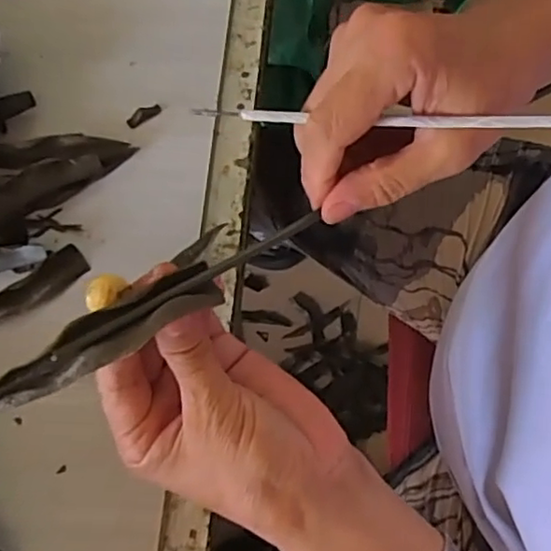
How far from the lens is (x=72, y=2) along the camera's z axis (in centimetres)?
44.2

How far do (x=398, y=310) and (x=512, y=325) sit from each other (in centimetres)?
24.3

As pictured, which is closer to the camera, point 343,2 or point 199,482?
point 199,482

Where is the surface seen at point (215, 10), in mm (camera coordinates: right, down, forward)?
(-41, -187, 430)

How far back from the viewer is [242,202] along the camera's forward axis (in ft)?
1.33

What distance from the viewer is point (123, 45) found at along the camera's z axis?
42.9 cm

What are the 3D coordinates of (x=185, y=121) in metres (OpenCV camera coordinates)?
(-0.058, -0.103, 0.416)

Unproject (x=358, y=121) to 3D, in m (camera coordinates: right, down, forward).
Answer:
(0.032, -0.059, 0.232)

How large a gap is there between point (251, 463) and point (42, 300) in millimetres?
194

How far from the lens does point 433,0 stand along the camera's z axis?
83.9cm

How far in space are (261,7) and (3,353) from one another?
0.28 meters

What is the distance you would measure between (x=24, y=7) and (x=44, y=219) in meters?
0.16

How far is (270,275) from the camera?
110.0 centimetres

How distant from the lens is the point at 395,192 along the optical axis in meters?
0.26

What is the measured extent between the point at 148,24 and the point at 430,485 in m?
0.43

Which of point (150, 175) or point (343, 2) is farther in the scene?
point (343, 2)

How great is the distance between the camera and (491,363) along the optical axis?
1.161ft

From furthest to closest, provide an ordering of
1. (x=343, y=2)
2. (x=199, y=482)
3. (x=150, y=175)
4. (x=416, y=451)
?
(x=343, y=2) → (x=416, y=451) → (x=150, y=175) → (x=199, y=482)

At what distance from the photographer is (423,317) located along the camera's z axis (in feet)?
1.83

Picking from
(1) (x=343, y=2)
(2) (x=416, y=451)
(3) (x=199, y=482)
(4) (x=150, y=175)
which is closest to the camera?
(3) (x=199, y=482)

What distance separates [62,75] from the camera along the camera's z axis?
43.1 centimetres

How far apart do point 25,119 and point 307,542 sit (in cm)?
32.0

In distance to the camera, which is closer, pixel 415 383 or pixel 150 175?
pixel 150 175
